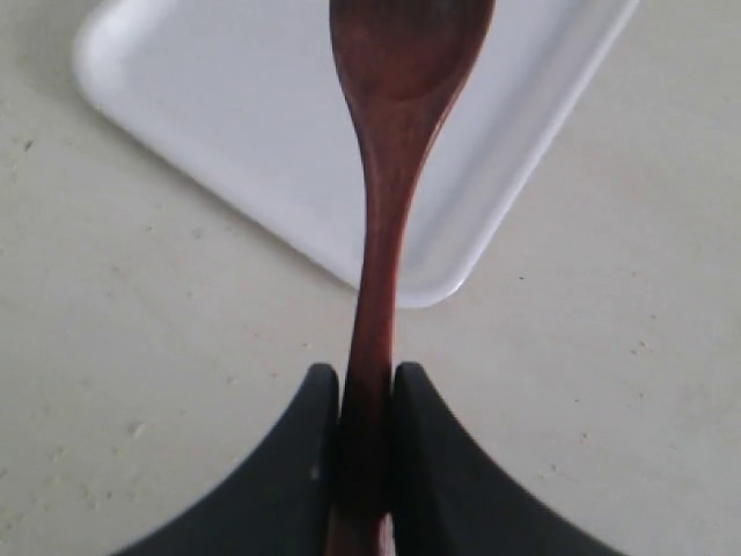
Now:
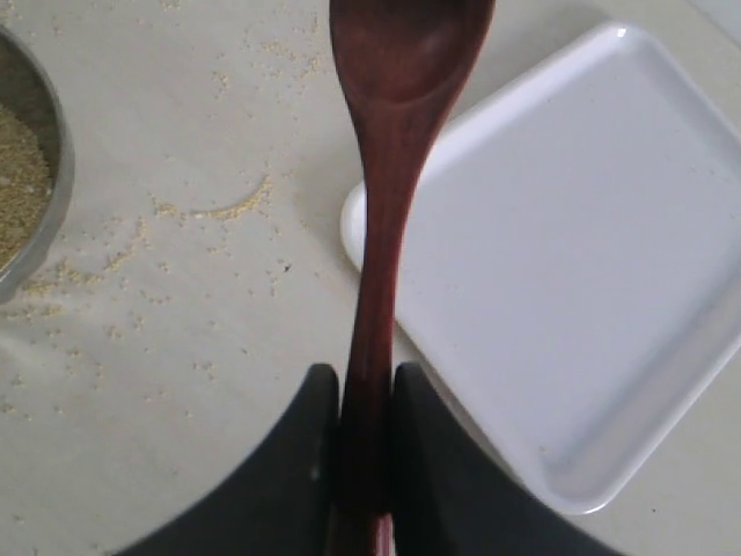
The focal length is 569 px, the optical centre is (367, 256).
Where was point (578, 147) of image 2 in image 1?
out of view
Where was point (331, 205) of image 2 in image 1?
[65, 58]
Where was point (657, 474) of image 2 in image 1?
[516, 242]
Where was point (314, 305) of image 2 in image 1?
[75, 176]
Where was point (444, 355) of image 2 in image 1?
[244, 186]
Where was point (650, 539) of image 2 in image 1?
[521, 308]
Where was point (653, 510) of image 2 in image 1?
[519, 278]
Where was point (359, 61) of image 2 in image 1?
moved
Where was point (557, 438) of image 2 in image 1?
hidden
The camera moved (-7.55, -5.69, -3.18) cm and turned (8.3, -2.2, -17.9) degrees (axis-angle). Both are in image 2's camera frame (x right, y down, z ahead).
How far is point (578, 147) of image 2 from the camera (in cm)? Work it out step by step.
Same point in image 1: out of view, so can't triangulate
Depth by eye ≈ 35.1 cm
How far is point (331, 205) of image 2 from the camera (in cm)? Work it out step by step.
Same point in image 1: (65, 58)
Lens distortion: small
With the camera's turn undone = (65, 58) rotated by (-8.3, 2.2, 17.9) degrees = (164, 75)
Parallax in x = 164 - 331 = -167 px
Pixels from centre = 164 - 367 = -203 px
Depth = (focal length * move right - pixels from centre * move ahead) / parallax = (569 * (-7.55) - (-203) * (-3.18)) / (-167) = (-4295.95 - 645.54) / (-167) = -4941.49 / (-167) = 29.6 cm
